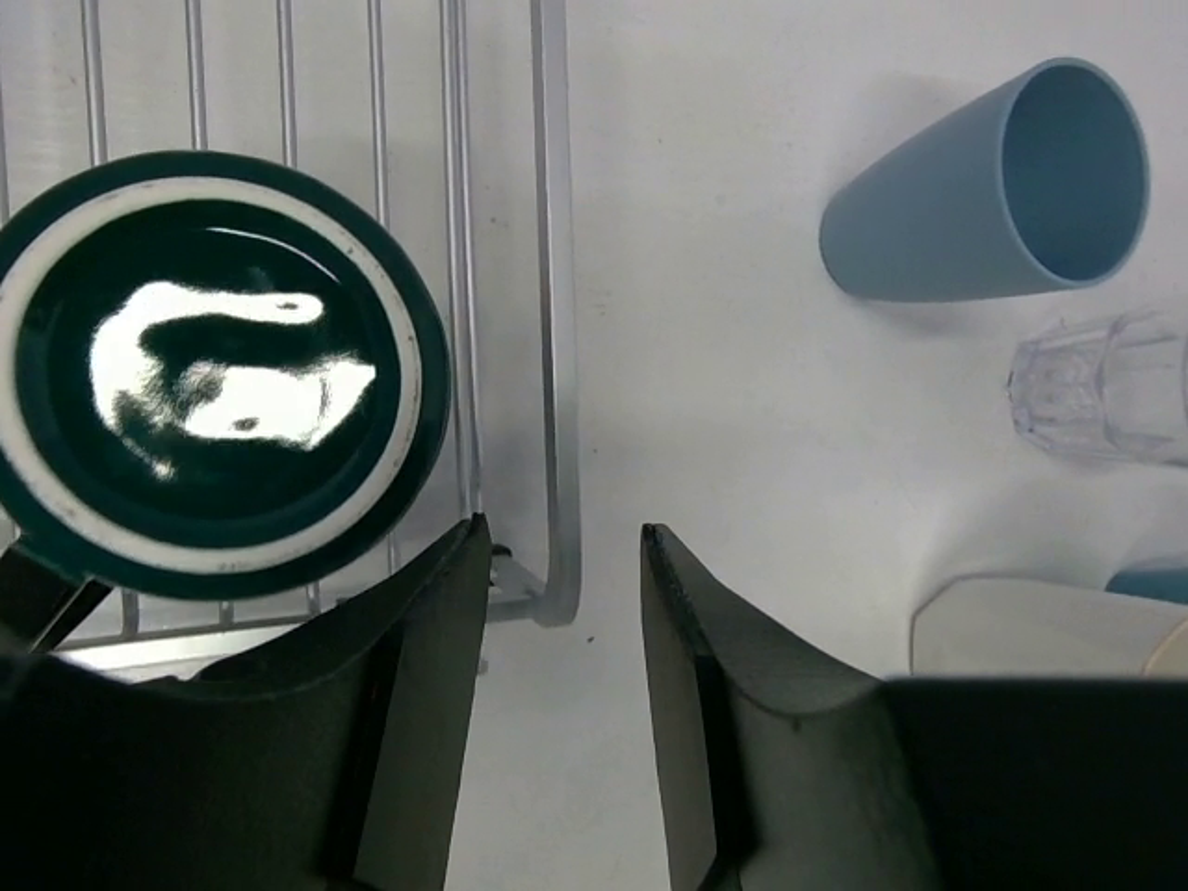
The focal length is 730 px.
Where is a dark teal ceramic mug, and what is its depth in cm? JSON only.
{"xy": [225, 353], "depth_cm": 12.9}
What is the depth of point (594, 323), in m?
0.294
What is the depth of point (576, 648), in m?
0.295
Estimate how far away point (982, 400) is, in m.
0.376
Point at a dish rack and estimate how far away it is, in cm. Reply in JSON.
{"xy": [145, 641], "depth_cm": 17.9}
